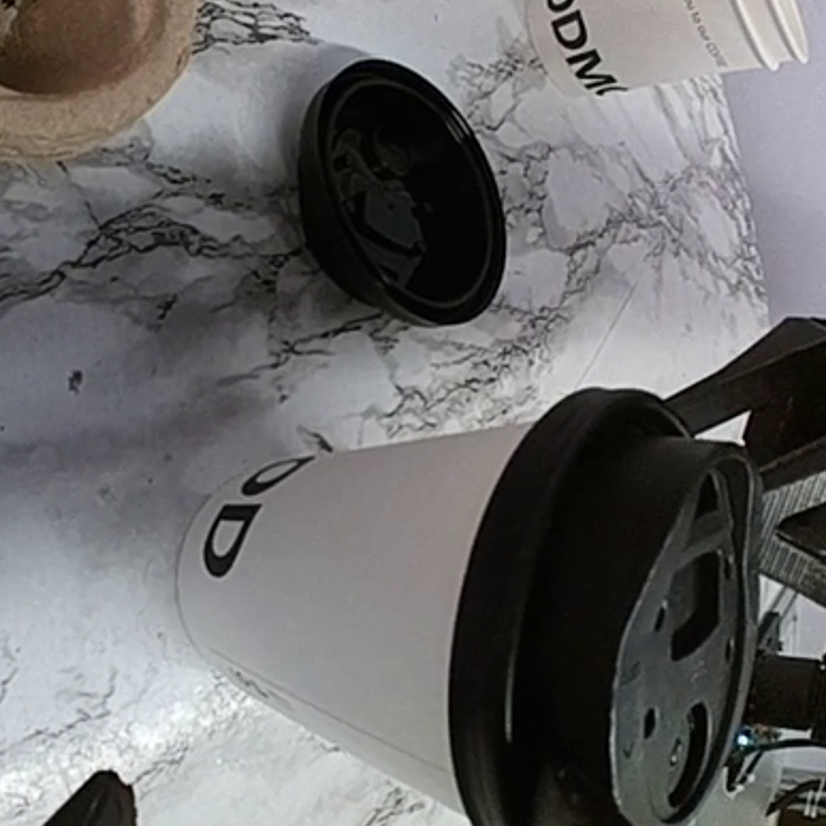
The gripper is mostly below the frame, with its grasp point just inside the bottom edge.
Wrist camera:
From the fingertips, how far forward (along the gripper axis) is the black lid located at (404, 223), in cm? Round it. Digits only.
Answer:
18
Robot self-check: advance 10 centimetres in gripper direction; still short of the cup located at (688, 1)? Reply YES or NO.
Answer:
YES
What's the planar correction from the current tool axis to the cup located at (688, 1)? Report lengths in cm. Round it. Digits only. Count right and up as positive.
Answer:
(16, 15)
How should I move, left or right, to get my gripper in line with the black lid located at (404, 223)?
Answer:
right
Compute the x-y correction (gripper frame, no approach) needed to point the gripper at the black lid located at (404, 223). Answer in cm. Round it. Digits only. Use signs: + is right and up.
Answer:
(2, 5)
